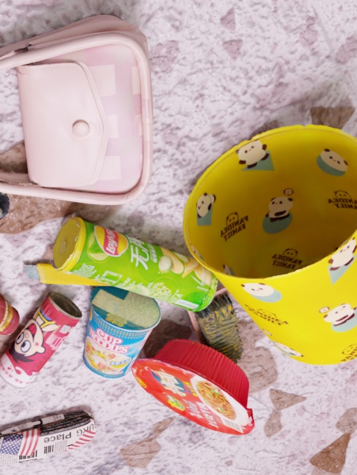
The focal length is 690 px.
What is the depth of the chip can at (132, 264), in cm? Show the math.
Edges: (54, 240), (215, 293)
Real size across the line of sight ≈ 21.8 cm
Apparent size = sqrt((215 - 54)^2 + (293 - 240)^2) = 169 px
Depth = focal length * real size / apparent size = 690 * 21.8 / 169 = 89.0 cm
